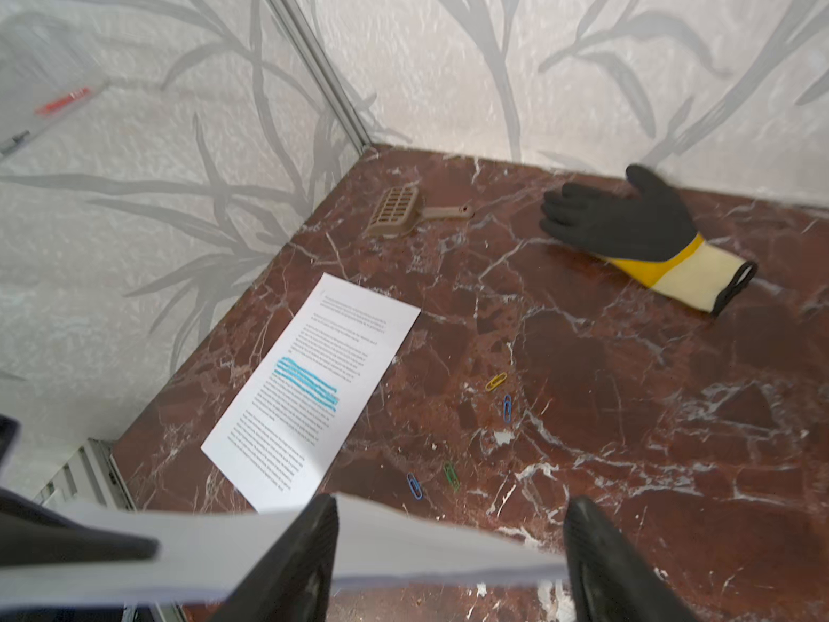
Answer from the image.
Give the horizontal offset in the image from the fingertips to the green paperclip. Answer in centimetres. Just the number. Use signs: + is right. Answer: -0.3
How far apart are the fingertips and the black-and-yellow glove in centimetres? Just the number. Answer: 40.6
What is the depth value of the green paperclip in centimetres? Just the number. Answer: 38.4
